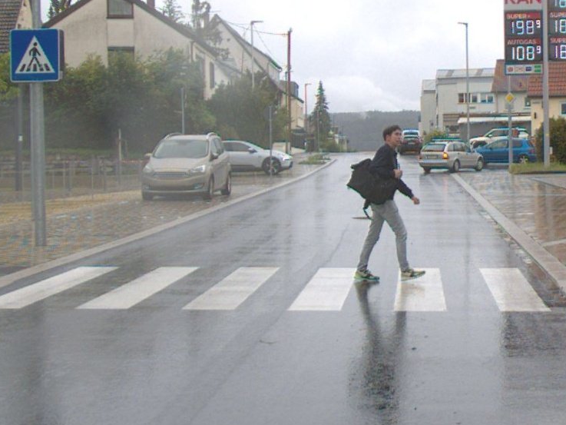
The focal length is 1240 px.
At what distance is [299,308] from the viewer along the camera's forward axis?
39.2ft

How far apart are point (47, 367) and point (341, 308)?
8470 millimetres

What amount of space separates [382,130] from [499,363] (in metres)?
5.85

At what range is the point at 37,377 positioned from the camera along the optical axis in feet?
63.1

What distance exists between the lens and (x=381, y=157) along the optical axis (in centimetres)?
1401

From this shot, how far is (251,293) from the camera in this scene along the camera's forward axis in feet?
43.0

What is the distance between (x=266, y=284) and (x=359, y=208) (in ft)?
4.27

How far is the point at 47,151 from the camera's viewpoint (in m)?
65.0

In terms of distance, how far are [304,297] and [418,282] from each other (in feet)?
5.58

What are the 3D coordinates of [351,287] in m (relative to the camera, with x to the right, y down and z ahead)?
(0.75, 0.78, 13.72)

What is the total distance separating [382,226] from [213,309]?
2999 millimetres

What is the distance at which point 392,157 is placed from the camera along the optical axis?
14.2 m

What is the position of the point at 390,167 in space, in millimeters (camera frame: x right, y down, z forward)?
(1215, -489, 14067)

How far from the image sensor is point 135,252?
62.9 ft

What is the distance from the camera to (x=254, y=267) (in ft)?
51.2

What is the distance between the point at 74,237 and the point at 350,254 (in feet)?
16.1

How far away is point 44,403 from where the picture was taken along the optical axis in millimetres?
19274

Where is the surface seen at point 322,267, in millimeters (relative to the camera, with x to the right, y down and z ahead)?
(487, 639, 15418)
